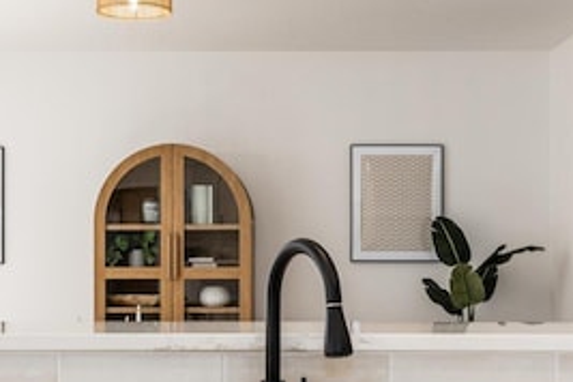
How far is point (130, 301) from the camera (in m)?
6.277
